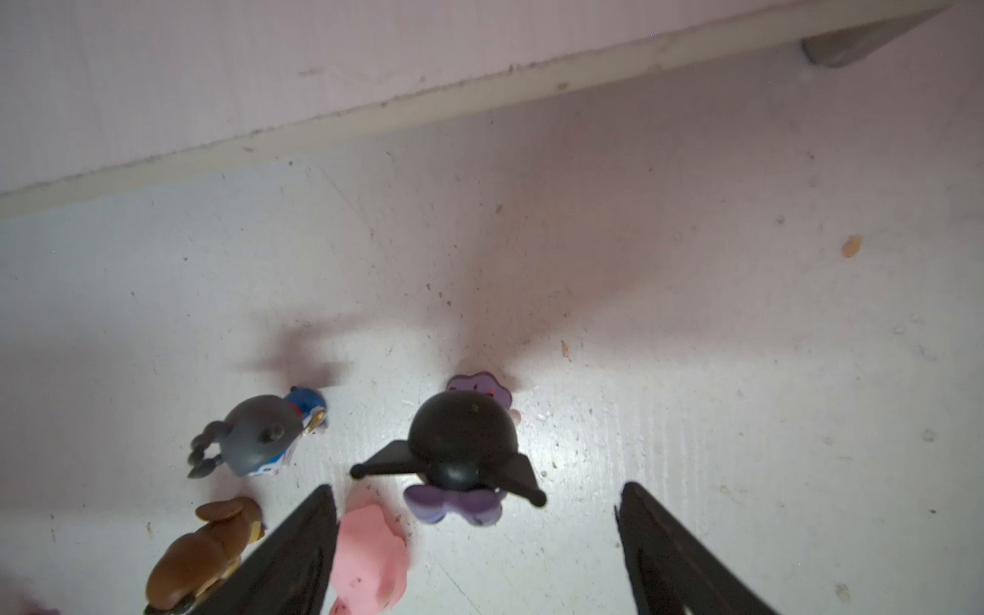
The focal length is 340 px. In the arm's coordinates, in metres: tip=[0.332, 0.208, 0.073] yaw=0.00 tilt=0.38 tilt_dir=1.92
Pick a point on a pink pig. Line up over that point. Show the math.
Pink pig: pixel (370, 565)
Where the gripper would land: (482, 477)
Gap right in the image: about -0.054 m
Gap up in the image: about -0.063 m
Image right, in the arm's axes = (cos(yaw), sin(yaw)) = (cos(0.00), sin(0.00)) = (1.000, 0.000)
Image up, in the arm's axes = (-sin(yaw), cos(yaw)) = (0.000, 1.000)
Move = gap right * image right + gap up * image up = -0.054 * (1.000, 0.000) + (-0.063) * (0.000, 1.000) = (-0.054, -0.063) m
New position = tip + move = (0.332, 0.208) + (-0.054, -0.063) = (0.278, 0.145) m
Distance to move = sqrt((-0.054)^2 + (-0.063)^2) = 0.083 m
Already lined up (within 0.02 m)? 0.083 >= 0.02, so no
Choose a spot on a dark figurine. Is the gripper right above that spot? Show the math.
Dark figurine: pixel (258, 434)
Where the gripper would land: (482, 477)
Gap right in the image: about -0.089 m
Gap up in the image: about 0.001 m
Image right, in the arm's axes = (cos(yaw), sin(yaw)) = (cos(0.00), sin(0.00)) = (1.000, 0.000)
Image up, in the arm's axes = (-sin(yaw), cos(yaw)) = (0.000, 1.000)
Move = gap right * image right + gap up * image up = -0.089 * (1.000, 0.000) + 0.001 * (0.000, 1.000) = (-0.089, 0.001) m
New position = tip + move = (0.332, 0.208) + (-0.089, 0.001) = (0.243, 0.209) m
Distance to move = sqrt((-0.089)^2 + 0.001^2) = 0.089 m
Lined up (within 0.02 m)? 0.089 >= 0.02, so no
